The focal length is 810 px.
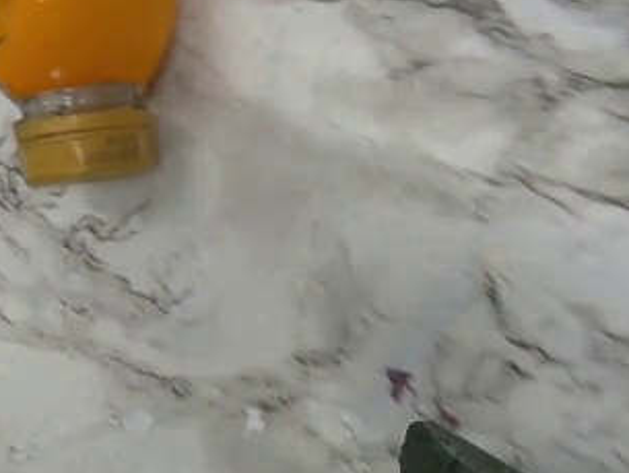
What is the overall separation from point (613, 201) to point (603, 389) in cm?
4.6

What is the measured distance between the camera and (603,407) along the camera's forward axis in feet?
0.684

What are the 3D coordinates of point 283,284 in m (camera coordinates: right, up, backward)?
(-0.009, -0.014, -0.240)

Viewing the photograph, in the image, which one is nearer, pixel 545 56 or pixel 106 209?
pixel 545 56

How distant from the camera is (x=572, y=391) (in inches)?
8.32

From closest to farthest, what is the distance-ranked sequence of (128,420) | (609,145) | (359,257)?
(609,145) → (359,257) → (128,420)

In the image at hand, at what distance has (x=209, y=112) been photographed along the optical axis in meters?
0.251

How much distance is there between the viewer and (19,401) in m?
0.273

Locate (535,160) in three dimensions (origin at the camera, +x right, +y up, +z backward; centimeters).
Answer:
(5.5, 1.9, -21.8)

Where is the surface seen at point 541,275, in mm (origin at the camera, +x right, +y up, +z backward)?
(57, -11, -216)

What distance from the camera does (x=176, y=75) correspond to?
0.256 meters

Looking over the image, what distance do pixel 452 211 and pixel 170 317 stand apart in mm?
92

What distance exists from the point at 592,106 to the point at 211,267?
11.2cm

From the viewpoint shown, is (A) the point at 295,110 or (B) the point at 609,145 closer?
(B) the point at 609,145

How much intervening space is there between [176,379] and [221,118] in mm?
82

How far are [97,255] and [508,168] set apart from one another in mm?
130

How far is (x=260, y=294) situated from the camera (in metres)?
0.242

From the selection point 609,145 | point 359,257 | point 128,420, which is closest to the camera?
point 609,145

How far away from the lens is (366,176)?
0.765 ft

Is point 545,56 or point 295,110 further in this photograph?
point 295,110

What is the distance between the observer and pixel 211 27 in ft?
0.827

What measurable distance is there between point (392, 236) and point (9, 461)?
0.523 ft

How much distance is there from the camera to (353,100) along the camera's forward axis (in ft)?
0.772
